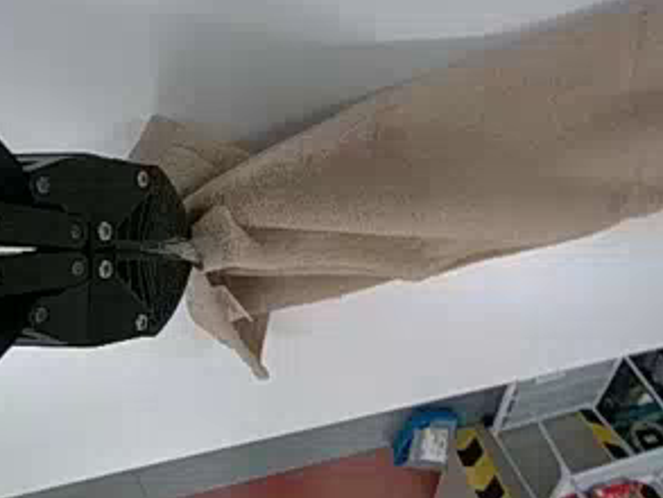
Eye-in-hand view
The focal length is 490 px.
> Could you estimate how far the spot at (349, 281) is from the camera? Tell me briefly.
Somewhere near 358 mm.
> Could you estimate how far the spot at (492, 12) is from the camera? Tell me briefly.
Somewhere near 284 mm.
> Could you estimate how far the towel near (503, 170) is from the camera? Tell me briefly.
Somewhere near 335 mm.
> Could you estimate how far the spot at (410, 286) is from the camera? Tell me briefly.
Somewhere near 408 mm.
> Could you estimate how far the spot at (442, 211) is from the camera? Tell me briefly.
Somewhere near 327 mm.
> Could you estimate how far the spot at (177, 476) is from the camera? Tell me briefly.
Somewhere near 1927 mm.
